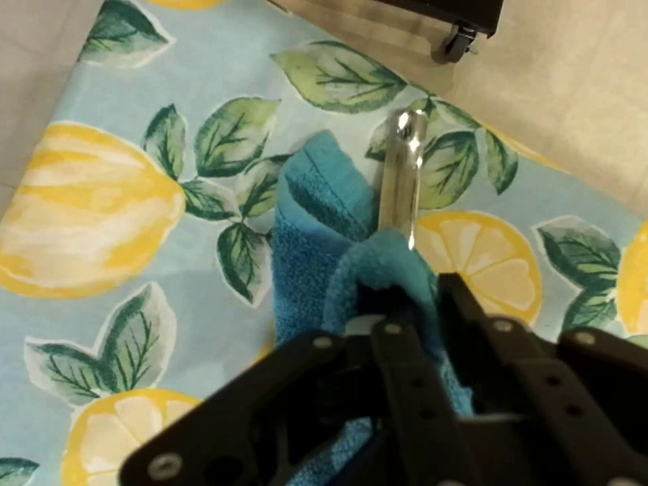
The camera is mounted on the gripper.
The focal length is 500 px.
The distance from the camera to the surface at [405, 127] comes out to 0.21 meters.
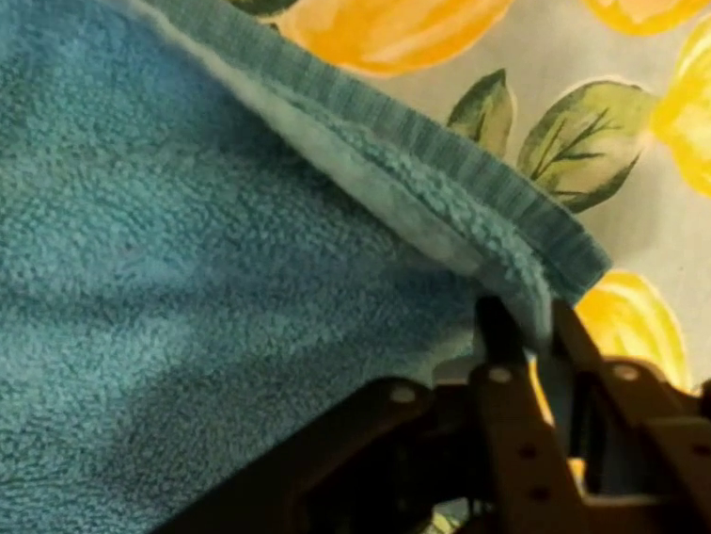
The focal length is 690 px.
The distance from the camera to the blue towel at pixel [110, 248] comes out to 0.16 meters.
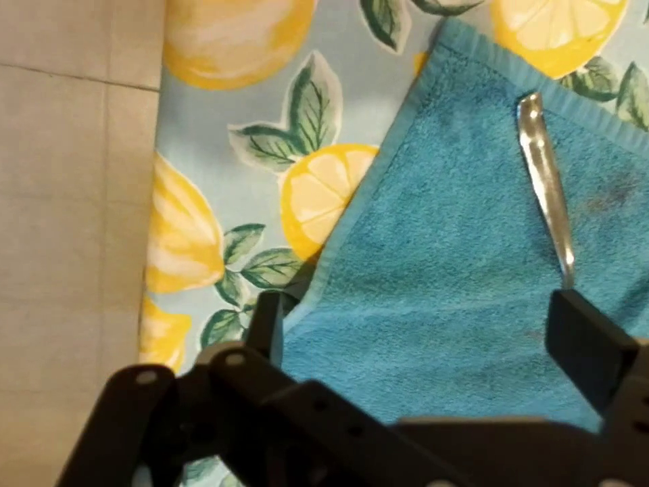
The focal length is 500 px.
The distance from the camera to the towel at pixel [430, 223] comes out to 0.28 meters.
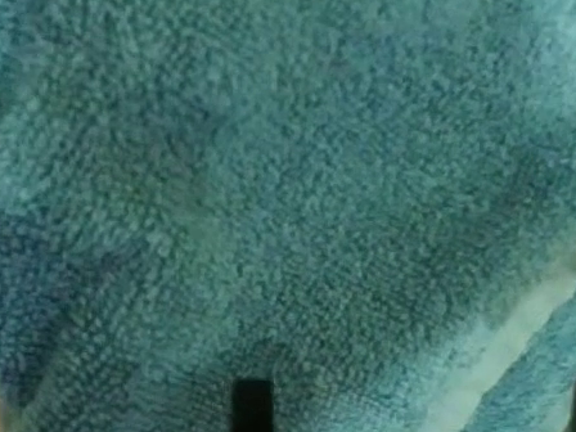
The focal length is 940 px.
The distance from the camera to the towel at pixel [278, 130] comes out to 0.20 meters.
